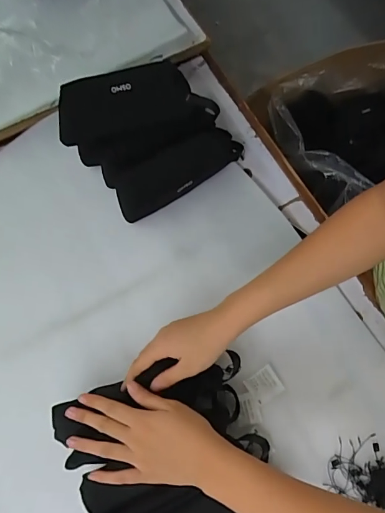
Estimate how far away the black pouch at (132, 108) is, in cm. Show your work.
Edge pixels: (59, 117), (188, 83)
Real size ≈ 18.3 cm
Size in pixels = sqrt((188 - 59)^2 + (117 - 83)^2) = 133 px
Focal length ≈ 390 px
Distance = focal length * real size / size in pixels = 390 * 18.3 / 133 = 53.7 cm
